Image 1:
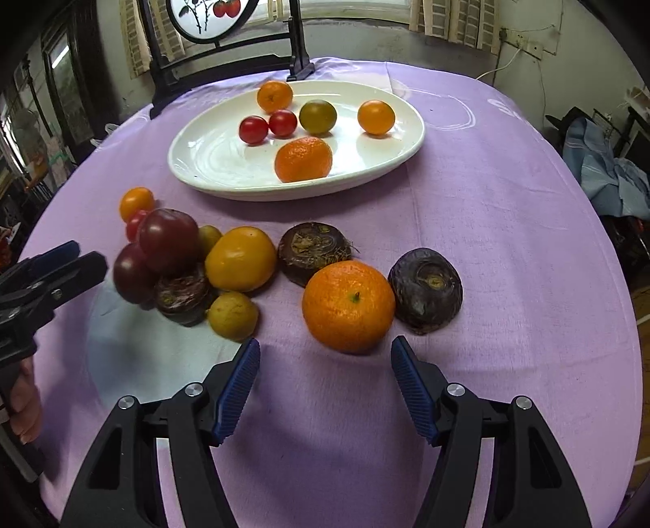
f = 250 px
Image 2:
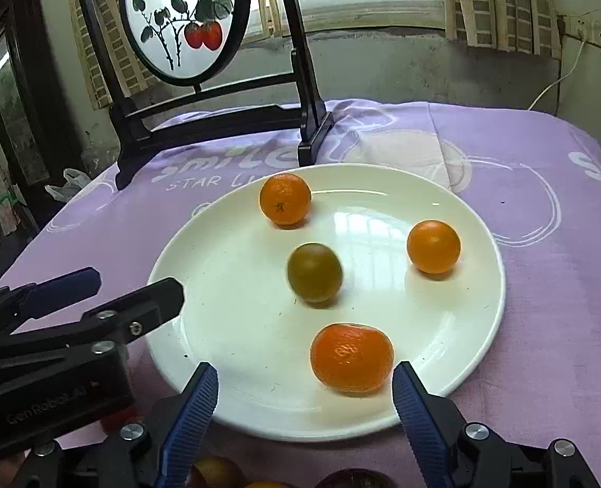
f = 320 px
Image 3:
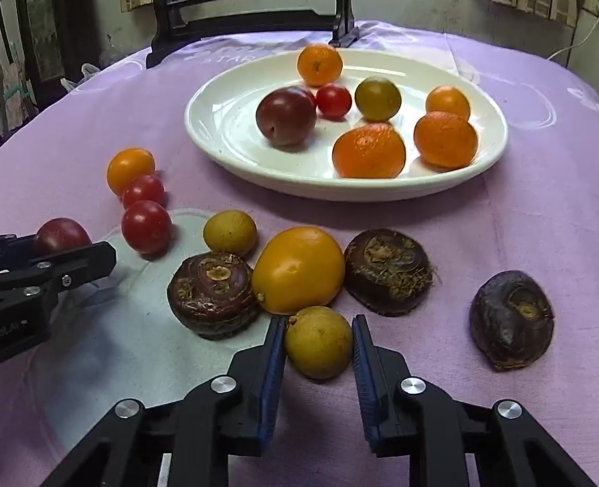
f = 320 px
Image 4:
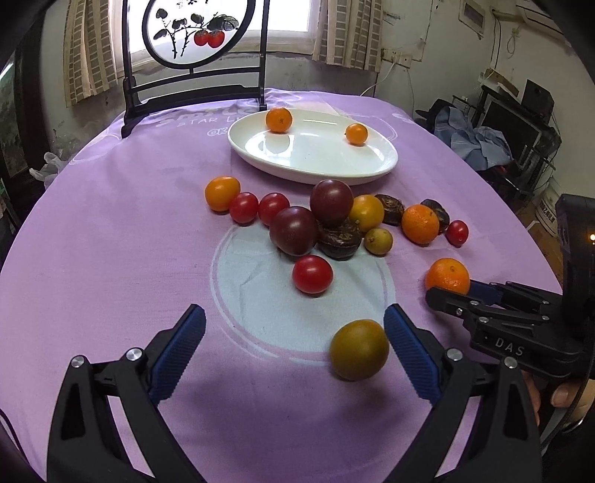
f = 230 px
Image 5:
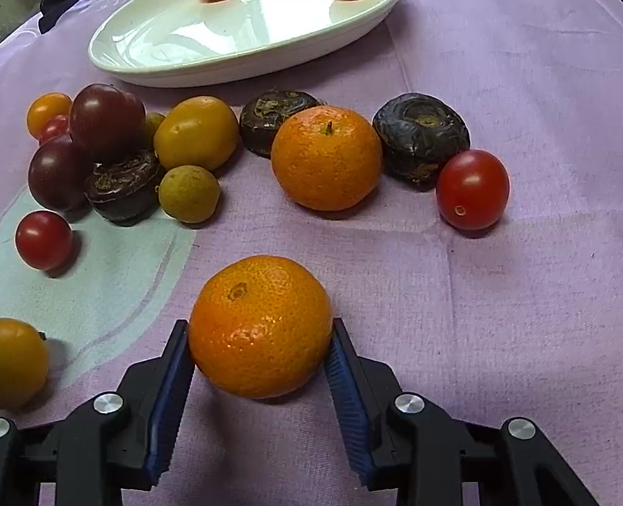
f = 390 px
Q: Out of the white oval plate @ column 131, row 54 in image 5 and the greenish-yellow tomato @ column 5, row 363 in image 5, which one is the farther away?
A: I think the white oval plate.
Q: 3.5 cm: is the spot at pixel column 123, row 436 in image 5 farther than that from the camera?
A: yes
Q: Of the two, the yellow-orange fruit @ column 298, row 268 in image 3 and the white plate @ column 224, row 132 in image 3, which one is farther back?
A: The white plate, it's more distant.
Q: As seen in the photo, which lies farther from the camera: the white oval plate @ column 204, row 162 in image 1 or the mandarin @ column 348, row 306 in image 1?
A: The white oval plate is farther.
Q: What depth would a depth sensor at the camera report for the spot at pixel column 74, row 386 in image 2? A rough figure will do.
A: Maybe 7 cm.
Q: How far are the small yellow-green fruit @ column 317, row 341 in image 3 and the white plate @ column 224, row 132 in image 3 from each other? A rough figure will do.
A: Roughly 19 cm in a straight line.
